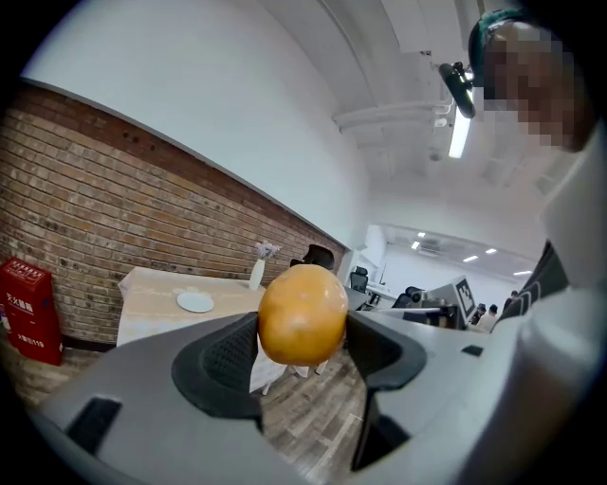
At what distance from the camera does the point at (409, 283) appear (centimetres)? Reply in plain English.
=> The distance between the lens and the point at (409, 283) is 526 centimeters.
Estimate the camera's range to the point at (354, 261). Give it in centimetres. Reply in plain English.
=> The point at (354, 261) sits 289 centimeters from the camera.
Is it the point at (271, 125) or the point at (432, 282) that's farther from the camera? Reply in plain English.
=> When the point at (271, 125) and the point at (432, 282) are compared by camera distance, the farther is the point at (432, 282).
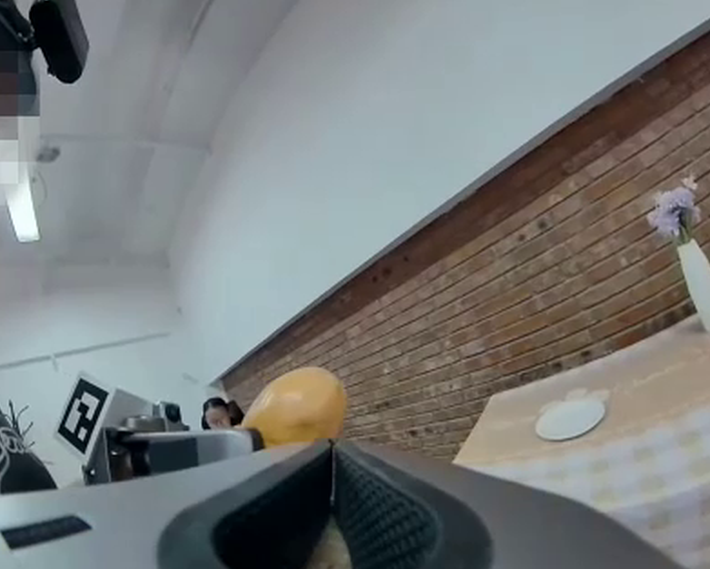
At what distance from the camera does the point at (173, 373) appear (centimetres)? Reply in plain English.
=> The distance between the lens and the point at (173, 373) is 250 centimeters.
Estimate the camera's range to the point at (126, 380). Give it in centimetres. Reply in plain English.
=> The point at (126, 380) sits 214 centimeters from the camera.
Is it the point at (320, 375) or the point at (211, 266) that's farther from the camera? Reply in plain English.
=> When the point at (320, 375) and the point at (211, 266) are compared by camera distance, the farther is the point at (211, 266).
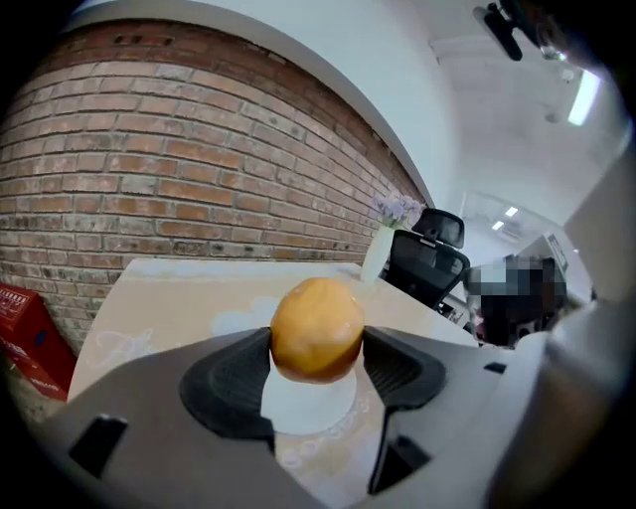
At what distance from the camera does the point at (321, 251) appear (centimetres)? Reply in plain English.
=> The distance between the lens and the point at (321, 251) is 78 centimeters.
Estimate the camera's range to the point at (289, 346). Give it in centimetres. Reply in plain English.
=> The point at (289, 346) sits 8 centimeters from the camera.
